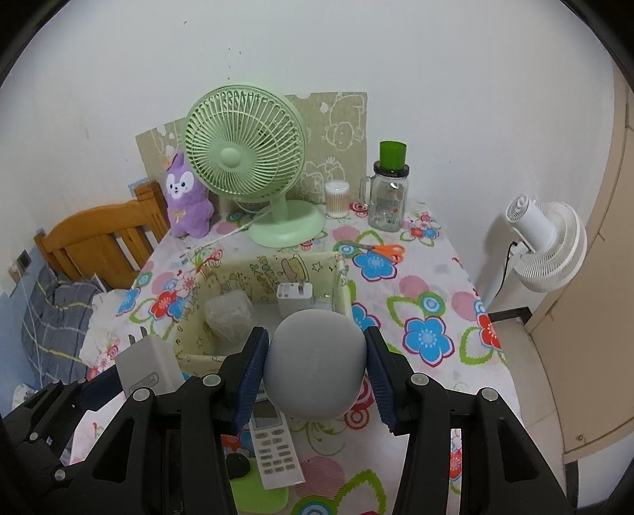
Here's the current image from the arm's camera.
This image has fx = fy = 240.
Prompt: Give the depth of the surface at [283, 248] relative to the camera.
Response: approx. 49.3 cm

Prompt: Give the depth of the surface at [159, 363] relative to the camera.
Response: approx. 11.2 cm

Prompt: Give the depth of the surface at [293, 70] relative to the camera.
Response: approx. 38.8 cm

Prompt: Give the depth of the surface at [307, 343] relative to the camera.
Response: approx. 10.8 cm

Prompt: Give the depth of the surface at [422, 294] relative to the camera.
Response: approx. 37.8 cm

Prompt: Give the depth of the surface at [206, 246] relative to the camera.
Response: approx. 52.5 cm

